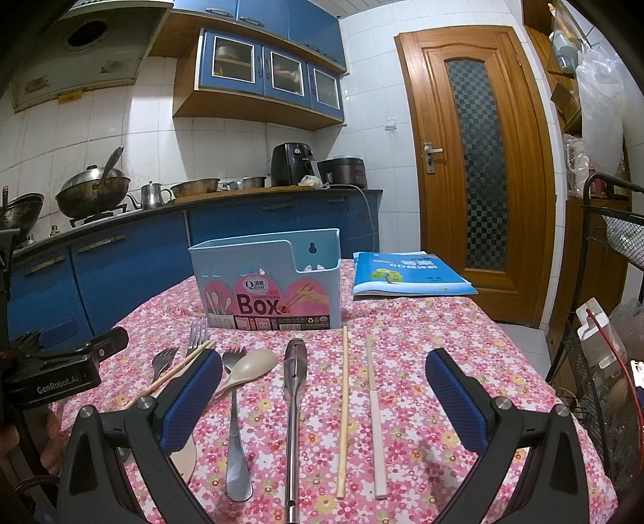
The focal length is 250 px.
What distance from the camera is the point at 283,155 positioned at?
3.910 ft

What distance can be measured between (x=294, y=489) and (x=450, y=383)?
103 mm

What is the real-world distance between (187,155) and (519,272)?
6.294 ft

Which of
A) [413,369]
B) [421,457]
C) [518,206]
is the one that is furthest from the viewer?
[518,206]

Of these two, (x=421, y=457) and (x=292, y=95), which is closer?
(x=421, y=457)

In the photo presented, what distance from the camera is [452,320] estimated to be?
0.27m

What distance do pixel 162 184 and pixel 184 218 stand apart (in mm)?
549

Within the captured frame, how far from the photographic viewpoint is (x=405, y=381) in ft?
0.59

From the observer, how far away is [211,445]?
0.425 ft

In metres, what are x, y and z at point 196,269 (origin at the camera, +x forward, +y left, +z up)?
(0.290, 0.162, 0.015)

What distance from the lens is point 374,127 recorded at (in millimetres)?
1404

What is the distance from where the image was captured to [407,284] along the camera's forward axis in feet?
1.21

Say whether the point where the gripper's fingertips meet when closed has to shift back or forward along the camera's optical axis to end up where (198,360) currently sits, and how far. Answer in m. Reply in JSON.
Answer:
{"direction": "back", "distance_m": 0.039}

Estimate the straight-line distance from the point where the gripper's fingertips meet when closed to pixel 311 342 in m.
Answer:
0.13

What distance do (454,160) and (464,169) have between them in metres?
0.08

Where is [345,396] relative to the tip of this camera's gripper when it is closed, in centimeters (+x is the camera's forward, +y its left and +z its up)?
(4.2, -1.7, -5.1)

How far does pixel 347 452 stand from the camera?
12.6 centimetres

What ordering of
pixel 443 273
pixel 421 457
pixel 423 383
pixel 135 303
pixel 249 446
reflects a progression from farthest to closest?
pixel 135 303 > pixel 443 273 > pixel 423 383 > pixel 249 446 > pixel 421 457

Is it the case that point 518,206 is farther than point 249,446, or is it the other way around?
point 518,206

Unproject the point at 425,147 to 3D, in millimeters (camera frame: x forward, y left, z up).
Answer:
(1151, -576, 743)

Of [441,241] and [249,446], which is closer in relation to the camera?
[249,446]

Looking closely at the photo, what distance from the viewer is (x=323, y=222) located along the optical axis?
115.4cm

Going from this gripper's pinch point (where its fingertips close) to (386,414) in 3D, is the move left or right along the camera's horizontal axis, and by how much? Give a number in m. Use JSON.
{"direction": "right", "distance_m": 0.044}

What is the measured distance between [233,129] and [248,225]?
817mm

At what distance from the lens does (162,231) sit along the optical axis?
23.34 inches

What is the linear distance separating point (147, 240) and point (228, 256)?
19.21 inches

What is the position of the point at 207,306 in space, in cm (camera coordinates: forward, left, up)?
(30.4, 15.3, -3.4)
